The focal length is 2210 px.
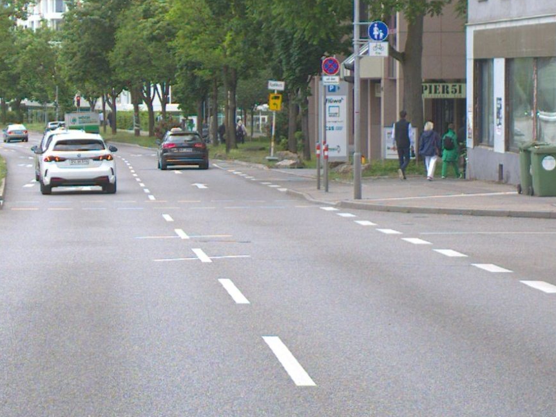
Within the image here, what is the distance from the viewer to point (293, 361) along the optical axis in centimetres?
1466

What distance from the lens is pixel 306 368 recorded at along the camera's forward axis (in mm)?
14272

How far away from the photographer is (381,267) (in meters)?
24.8

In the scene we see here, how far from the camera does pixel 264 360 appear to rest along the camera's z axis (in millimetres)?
14732

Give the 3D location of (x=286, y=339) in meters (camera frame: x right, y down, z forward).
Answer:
(0.06, 0.95, 16.10)

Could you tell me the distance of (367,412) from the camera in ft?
39.8

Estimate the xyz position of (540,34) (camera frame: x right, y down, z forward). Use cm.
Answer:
(570, -377, 4849)

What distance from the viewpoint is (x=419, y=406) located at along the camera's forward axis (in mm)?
12582

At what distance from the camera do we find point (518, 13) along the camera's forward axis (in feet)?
168

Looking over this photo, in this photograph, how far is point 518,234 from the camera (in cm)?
3250

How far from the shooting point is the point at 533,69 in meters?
50.4
